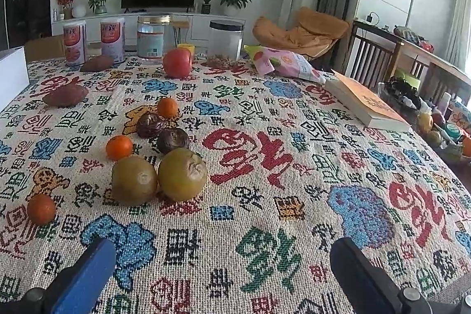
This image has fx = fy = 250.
1. What's the distance to the snack bag from the camera position?
1) 0.400 metres
2) 0.274 metres
3) 0.583 metres
3)
2. Width of the dark fruit at pixel x=133, y=175 please.
1) 0.106 metres
2) 0.167 metres
3) 0.043 metres
4) 0.068 metres
3)
